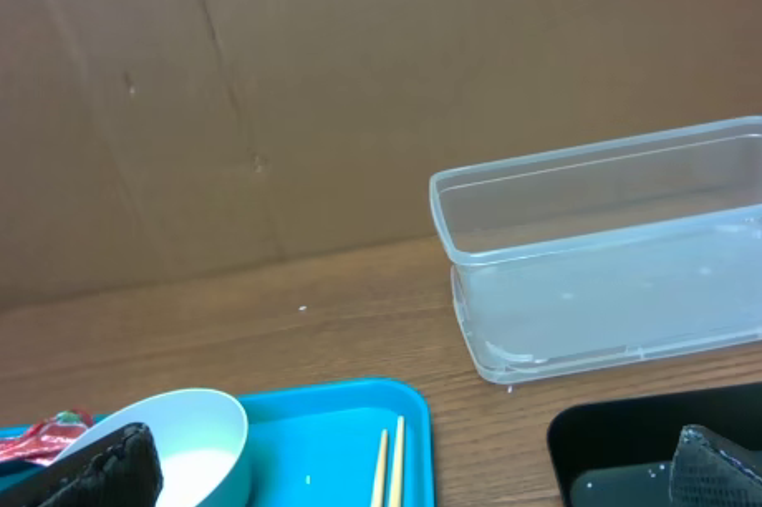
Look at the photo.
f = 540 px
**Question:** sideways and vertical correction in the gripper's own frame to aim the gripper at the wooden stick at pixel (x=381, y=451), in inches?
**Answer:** left: 0.8 inches and down: 7.0 inches

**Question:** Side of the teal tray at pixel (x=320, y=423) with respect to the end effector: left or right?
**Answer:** left

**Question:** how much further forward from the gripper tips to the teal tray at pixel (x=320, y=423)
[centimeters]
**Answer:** around 21.9 centimeters

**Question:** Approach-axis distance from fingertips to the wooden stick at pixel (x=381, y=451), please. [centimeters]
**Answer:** around 18.1 centimeters

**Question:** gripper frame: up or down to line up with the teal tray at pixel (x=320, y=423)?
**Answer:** down

